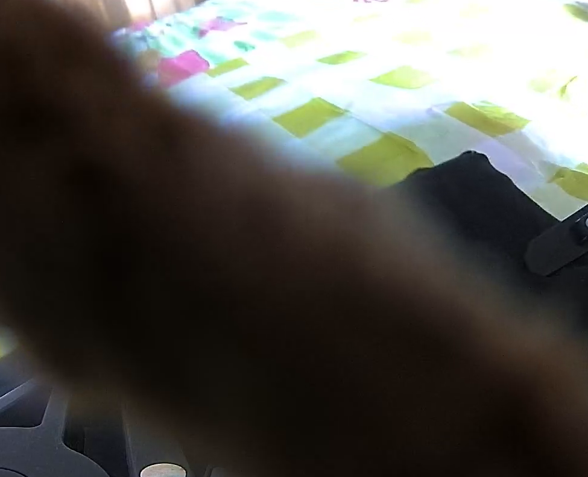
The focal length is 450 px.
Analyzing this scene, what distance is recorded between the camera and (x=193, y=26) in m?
0.813

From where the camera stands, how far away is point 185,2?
2.031 meters

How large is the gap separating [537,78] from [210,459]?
0.449 meters

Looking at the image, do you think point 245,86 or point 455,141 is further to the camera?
point 245,86

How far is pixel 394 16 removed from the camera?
59.0 cm

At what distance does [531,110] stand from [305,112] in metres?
0.205

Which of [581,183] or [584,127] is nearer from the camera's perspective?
[581,183]

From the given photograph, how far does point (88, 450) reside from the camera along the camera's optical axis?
64mm

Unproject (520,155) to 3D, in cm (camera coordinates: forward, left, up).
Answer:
(30.0, -16.8, 6.2)

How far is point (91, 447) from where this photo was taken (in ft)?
0.213

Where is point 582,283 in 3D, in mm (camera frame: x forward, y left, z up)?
(151, -114, -18)

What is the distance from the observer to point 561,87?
35.9 cm

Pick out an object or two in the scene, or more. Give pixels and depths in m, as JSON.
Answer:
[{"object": "pants", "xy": [567, 265], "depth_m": 0.158}]

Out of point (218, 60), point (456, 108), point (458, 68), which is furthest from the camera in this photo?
point (218, 60)

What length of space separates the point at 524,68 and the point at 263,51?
13.41 inches

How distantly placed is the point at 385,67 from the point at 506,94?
138 millimetres

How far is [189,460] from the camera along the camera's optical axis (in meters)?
0.064

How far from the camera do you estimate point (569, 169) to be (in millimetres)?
278
